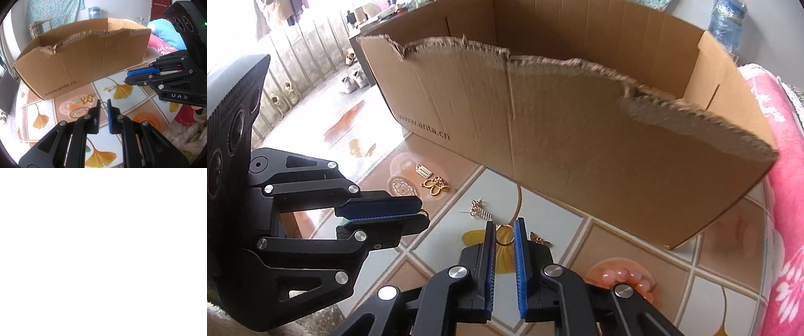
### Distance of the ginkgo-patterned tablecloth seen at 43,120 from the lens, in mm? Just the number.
116

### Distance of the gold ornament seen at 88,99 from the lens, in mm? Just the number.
154

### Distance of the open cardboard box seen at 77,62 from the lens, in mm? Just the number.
125

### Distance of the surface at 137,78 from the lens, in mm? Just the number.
117

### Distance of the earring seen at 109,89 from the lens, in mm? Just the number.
168

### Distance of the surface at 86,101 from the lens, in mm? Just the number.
151

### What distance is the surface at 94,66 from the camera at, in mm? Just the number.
153

